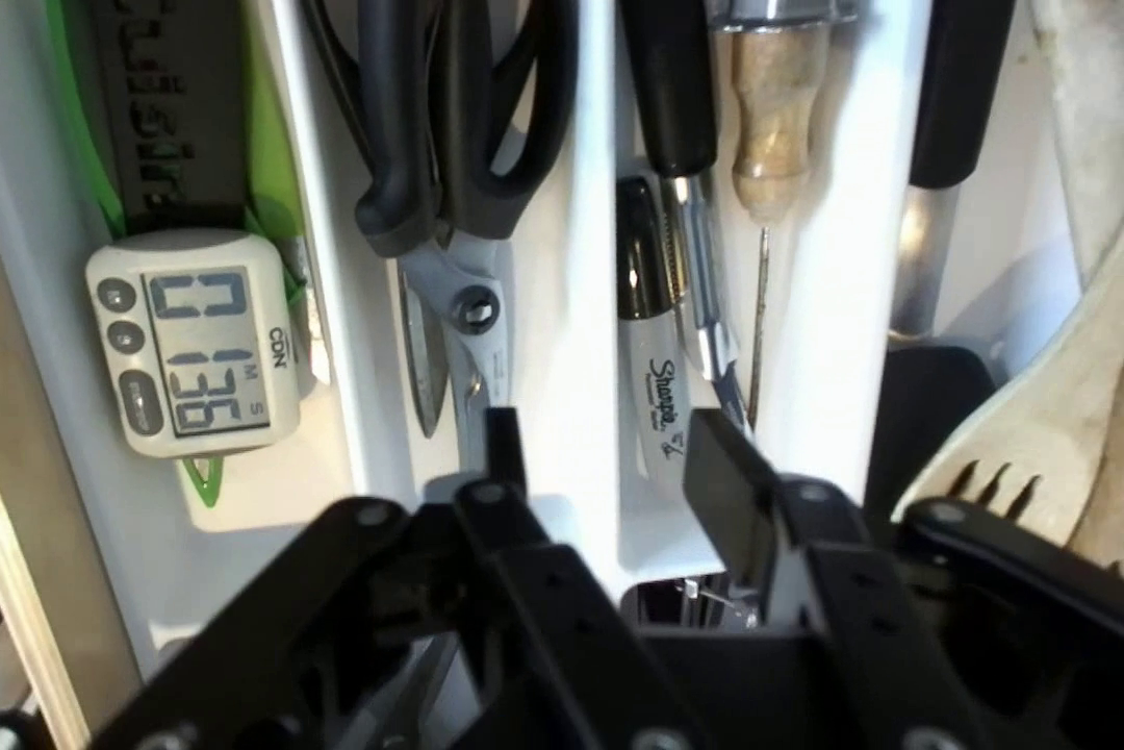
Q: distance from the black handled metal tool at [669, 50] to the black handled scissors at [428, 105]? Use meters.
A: 0.086 m
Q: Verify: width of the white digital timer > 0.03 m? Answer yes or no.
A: Yes
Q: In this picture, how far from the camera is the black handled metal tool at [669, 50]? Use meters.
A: 0.254 m
